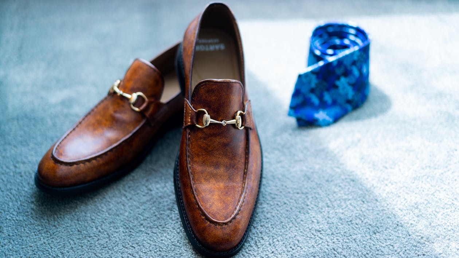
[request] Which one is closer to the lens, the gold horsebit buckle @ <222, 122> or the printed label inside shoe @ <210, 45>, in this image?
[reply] gold horsebit buckle
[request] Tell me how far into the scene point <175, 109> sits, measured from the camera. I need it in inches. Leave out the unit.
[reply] 27.7
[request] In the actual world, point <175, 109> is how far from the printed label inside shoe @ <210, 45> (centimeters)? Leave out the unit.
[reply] 10.4
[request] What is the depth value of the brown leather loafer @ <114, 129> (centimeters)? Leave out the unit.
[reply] 64.7
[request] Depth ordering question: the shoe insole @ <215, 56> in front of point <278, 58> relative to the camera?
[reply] yes
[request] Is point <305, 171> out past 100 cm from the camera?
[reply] no
